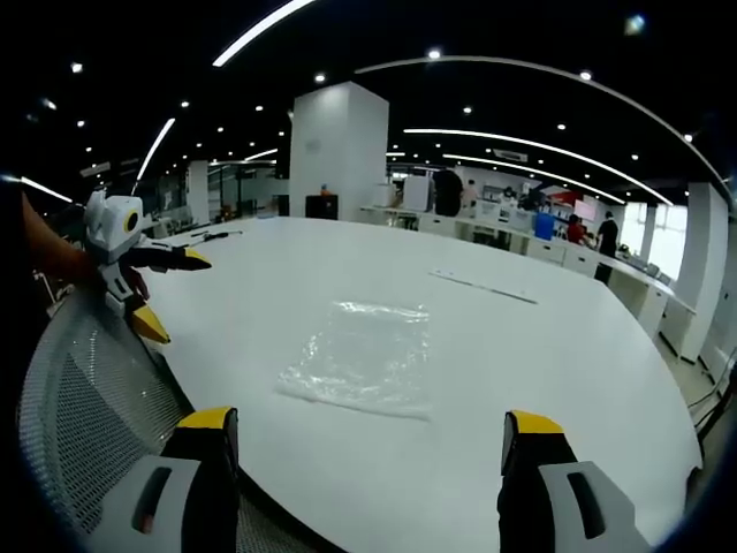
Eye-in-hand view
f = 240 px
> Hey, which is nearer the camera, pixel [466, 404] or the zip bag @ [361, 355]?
Pixel [466, 404]
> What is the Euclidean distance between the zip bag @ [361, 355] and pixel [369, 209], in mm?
2491 millimeters
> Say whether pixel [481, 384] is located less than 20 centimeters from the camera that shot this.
No
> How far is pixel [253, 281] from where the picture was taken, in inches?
20.6 inches
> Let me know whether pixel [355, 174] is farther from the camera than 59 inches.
Yes
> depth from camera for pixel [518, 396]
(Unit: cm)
24.0 centimeters
